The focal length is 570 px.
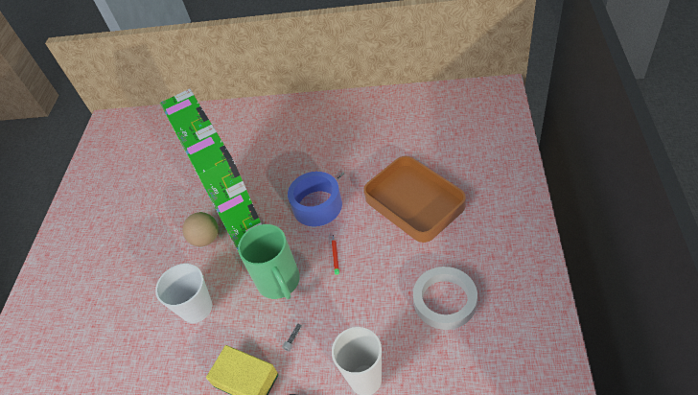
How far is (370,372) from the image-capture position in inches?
31.54

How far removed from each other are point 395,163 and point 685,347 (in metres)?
0.60

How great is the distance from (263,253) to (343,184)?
0.758 feet

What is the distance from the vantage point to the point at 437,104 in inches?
49.91

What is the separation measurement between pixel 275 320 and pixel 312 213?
0.686 feet

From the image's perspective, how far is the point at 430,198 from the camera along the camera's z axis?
110.2 cm

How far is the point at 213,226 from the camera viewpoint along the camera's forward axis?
1.08 metres

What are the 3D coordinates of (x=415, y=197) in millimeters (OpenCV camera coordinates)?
(129, -1, 1110)

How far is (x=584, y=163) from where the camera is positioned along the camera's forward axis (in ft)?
3.55

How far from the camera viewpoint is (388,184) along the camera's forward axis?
3.737 feet

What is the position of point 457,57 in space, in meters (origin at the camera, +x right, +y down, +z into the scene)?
(0.239, -0.309, 1.261)

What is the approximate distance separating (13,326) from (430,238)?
788 mm

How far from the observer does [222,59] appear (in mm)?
1290

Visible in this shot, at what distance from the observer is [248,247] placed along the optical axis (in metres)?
0.99

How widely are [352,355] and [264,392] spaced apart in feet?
0.49

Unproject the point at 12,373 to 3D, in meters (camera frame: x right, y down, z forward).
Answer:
(-0.588, 0.308, 0.995)

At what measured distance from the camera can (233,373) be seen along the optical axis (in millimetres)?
895

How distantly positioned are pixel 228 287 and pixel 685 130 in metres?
1.81
